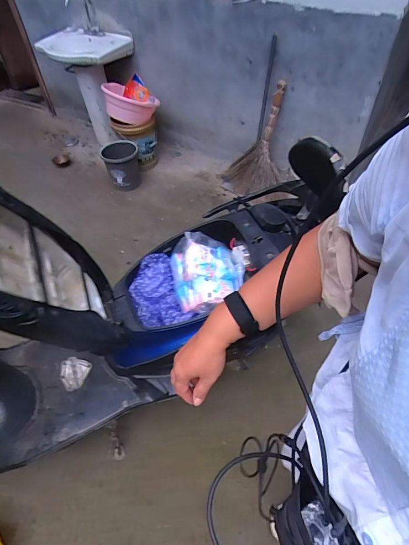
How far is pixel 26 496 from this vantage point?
3.918 ft

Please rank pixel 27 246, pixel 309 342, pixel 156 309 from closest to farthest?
1. pixel 27 246
2. pixel 156 309
3. pixel 309 342

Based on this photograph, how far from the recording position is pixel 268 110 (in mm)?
2381

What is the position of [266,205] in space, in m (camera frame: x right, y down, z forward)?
(0.209, -0.228, 1.115)

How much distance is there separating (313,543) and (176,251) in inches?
33.36

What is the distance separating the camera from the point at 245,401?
142.0 cm

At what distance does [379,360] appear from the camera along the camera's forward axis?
26.9 cm

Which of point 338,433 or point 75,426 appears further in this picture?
point 75,426

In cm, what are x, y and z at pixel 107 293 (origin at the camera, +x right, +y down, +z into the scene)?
(-30.5, 6.5, 103.4)

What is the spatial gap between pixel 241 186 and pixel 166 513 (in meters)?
2.094

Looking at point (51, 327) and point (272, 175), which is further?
point (272, 175)

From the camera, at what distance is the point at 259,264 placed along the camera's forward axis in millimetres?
1063

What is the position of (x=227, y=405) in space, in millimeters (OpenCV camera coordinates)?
(98, 570, 1406)

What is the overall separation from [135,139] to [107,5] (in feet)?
2.656

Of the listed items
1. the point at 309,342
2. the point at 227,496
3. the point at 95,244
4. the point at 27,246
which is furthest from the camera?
the point at 95,244

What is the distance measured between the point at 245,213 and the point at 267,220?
0.096 metres

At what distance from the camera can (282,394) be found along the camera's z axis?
142.5 cm

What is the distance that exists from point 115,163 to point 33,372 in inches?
65.57

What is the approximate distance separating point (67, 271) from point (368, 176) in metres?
0.812

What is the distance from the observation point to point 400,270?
0.249 m

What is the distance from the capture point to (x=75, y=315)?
699 mm

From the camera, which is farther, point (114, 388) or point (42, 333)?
point (114, 388)

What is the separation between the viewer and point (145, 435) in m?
1.327
